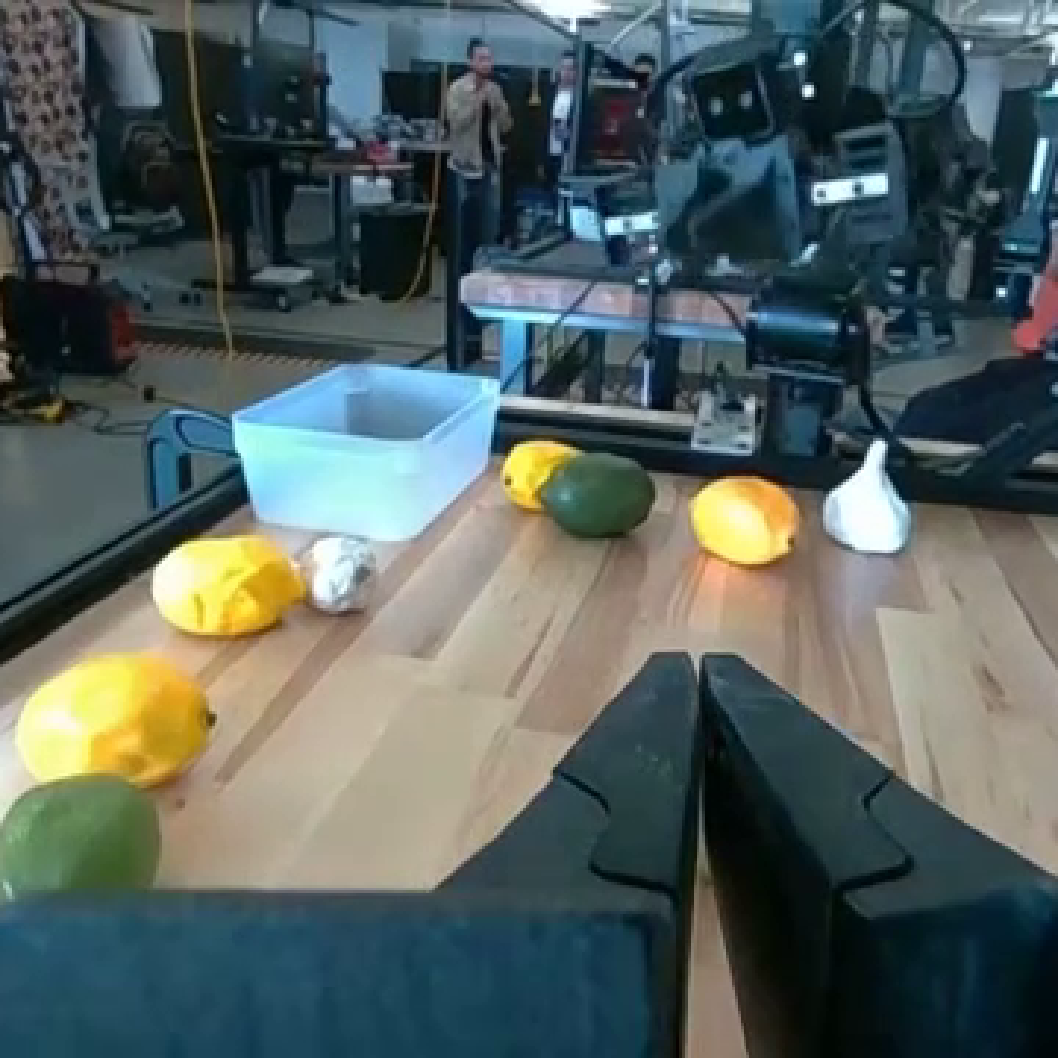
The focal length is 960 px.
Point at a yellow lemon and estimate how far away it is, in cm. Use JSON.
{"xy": [113, 721], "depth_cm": 33.5}
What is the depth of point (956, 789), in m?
0.395
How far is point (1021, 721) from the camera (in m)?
0.445
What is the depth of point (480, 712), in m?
0.424
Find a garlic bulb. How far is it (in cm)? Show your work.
Position in the image: (862, 512)
Edges: (866, 456), (866, 551)
Size in pixels = 551 − 456 = 95 px
True size ≈ 6.2 cm
Depth = focal length × true size / size in pixels = 960 × 6.2 / 95 = 62.7 cm
